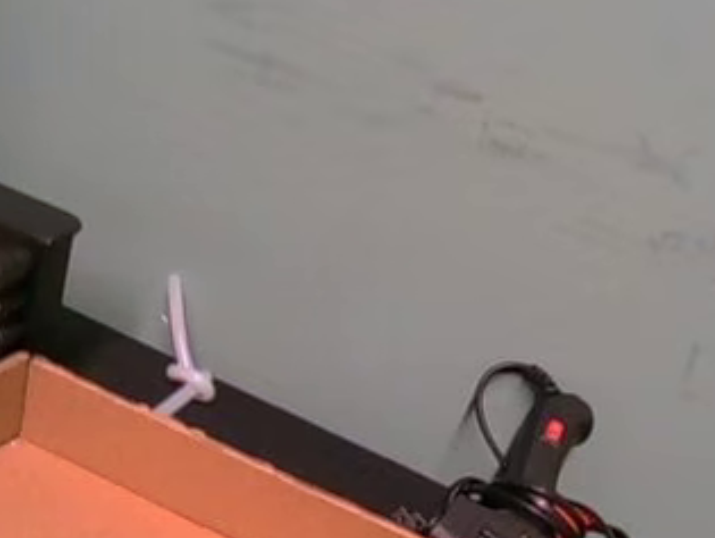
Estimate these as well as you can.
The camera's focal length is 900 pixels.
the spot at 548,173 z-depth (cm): 38.5
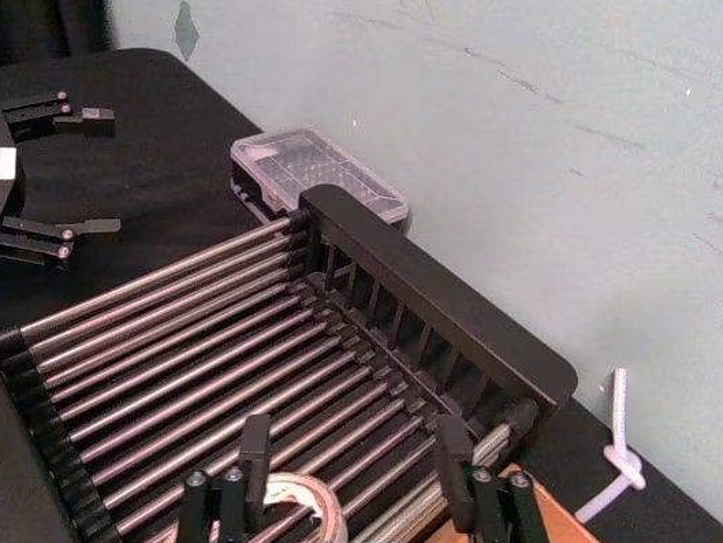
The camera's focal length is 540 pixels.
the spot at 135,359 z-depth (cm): 34.4
